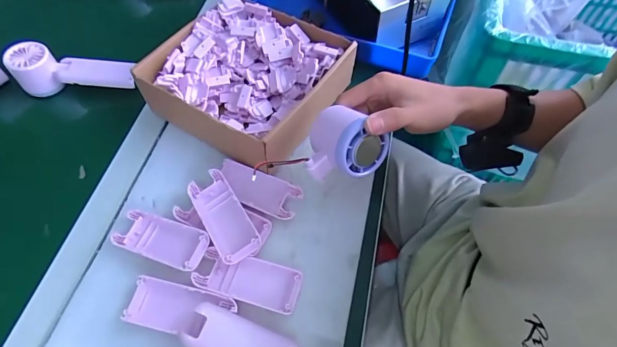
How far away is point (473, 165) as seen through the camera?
0.390 meters

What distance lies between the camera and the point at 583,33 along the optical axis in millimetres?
840

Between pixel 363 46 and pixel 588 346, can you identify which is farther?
pixel 363 46

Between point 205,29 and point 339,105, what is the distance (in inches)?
9.56

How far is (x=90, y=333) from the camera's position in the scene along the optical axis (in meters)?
0.345

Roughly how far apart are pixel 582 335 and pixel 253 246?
10.20 inches

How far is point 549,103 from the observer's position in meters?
0.387

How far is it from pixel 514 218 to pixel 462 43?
0.375m

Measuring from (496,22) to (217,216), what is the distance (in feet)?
1.410

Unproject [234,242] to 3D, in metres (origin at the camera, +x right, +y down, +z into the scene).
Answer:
(-0.074, 0.068, 0.353)

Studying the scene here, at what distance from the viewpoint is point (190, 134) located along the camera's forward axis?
0.462 meters

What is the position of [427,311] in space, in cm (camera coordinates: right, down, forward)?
(14.5, 16.8, 43.4)

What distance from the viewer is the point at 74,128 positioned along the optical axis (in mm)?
596

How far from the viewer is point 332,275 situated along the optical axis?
0.370 meters

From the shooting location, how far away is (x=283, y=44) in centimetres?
45.9

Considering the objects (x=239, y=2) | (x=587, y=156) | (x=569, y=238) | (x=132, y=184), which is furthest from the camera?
(x=239, y=2)

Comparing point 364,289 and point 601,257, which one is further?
point 364,289

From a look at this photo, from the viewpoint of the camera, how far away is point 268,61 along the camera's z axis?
460mm

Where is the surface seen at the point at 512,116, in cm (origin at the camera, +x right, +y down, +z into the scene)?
(21.6, -6.1, 37.8)

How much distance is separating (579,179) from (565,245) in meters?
0.063

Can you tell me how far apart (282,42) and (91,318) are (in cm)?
37.7

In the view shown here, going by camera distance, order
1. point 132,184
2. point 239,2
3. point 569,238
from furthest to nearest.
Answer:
point 239,2
point 132,184
point 569,238

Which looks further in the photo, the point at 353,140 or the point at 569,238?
the point at 353,140
